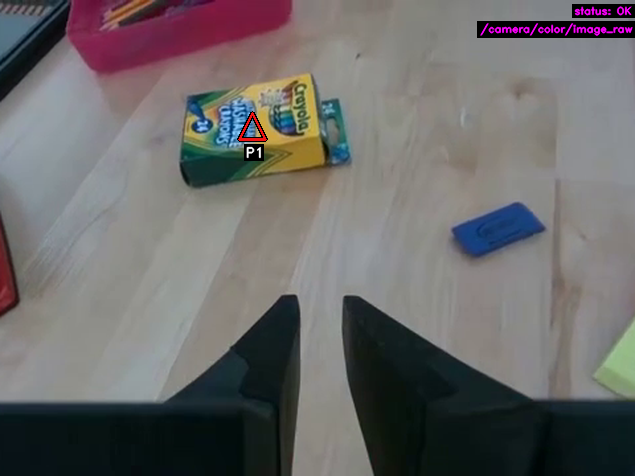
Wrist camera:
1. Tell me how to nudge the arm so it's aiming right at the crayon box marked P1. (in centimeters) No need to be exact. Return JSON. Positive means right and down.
{"right_cm": -3, "down_cm": -3}
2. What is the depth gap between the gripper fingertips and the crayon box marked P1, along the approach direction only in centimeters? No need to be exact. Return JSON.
{"value_cm": 21}
